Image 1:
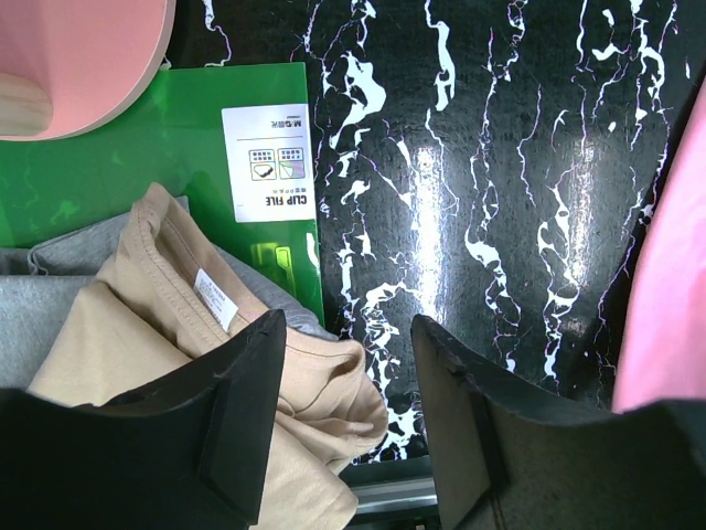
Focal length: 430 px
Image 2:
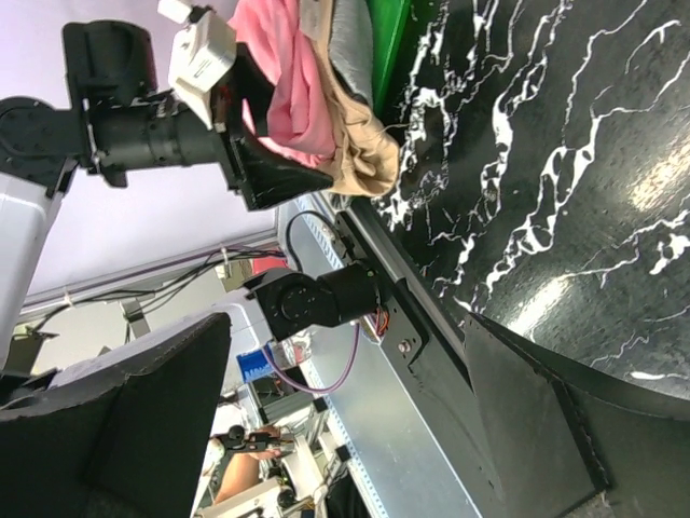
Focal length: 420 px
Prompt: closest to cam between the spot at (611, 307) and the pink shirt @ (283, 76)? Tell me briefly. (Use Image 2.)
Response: The spot at (611, 307) sits closer.

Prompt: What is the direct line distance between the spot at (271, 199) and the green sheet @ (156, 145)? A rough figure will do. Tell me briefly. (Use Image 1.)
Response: Just about 8 cm.

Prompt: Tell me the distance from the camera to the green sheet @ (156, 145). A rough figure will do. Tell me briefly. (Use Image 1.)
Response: It's 26 cm away.

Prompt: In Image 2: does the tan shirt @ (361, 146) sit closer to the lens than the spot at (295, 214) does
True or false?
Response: true

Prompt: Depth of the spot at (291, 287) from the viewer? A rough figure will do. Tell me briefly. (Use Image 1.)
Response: Roughly 29 cm from the viewpoint.

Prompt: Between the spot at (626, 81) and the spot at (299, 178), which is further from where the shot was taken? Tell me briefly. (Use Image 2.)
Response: The more distant is the spot at (299, 178).

